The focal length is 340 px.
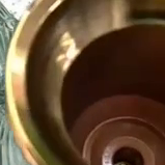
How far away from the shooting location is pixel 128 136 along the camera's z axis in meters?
0.092

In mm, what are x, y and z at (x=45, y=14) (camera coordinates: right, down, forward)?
(-8, -14, 71)

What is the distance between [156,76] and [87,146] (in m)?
0.027

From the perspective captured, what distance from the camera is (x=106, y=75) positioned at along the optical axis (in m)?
0.092

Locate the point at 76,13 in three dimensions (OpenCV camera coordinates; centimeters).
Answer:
(-0.2, -1.5, 7.8)

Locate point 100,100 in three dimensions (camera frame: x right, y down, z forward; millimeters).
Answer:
(5, 5, 96)

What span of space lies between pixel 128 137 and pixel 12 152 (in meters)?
0.100

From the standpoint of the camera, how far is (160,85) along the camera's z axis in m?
0.094

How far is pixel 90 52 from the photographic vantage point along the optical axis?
86 mm

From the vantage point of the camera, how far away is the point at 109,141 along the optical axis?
0.092 m

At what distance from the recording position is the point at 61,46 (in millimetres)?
79

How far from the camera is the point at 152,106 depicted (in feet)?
0.314

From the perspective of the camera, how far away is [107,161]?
0.091m

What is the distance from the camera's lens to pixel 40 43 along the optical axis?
7.1cm
